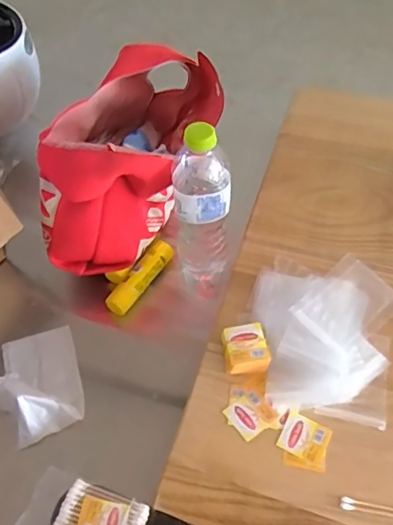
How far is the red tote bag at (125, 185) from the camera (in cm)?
62.3
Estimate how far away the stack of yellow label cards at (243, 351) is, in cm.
53.0
